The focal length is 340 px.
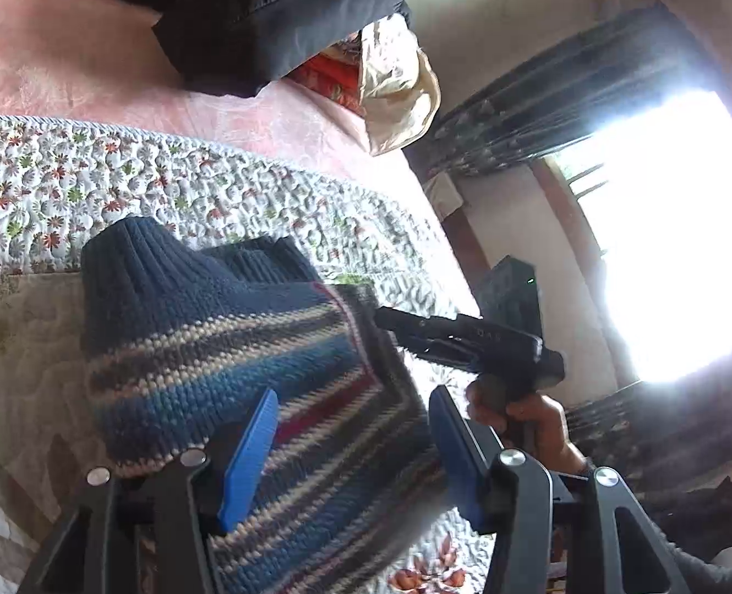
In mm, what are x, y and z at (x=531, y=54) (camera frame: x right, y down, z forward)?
(1327, -1942, 1916)

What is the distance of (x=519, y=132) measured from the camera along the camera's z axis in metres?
2.038

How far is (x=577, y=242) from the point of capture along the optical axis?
206.9 centimetres

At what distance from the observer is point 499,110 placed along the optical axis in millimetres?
2140

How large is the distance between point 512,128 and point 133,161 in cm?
256.7

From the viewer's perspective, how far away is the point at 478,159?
221.3 centimetres

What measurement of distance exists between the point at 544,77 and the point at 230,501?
2.882m

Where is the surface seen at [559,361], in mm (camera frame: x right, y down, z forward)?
(166, 53, 251)

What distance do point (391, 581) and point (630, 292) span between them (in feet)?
8.607

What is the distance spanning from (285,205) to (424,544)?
15.59 inches

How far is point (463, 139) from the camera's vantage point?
233.2 cm

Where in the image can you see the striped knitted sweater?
[220, 368]

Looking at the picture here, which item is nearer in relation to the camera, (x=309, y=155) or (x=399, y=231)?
(x=309, y=155)

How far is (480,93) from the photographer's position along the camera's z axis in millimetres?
2175

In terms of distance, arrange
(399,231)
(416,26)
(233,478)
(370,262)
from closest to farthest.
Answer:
(233,478) → (370,262) → (399,231) → (416,26)

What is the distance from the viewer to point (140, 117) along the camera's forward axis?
0.240 metres

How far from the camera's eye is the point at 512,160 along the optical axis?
6.932ft

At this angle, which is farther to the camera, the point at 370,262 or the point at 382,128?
the point at 382,128
